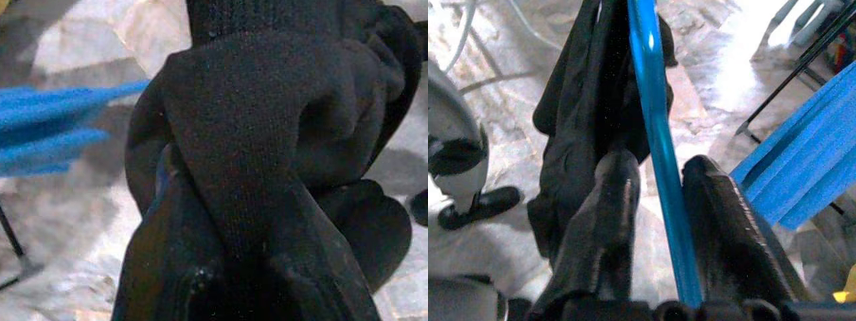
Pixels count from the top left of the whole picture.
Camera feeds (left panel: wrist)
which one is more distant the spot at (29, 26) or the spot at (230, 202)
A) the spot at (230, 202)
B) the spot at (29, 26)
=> B)
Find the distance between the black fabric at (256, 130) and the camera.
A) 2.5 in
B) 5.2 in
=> A)
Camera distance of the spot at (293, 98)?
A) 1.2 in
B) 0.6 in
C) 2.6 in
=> C)
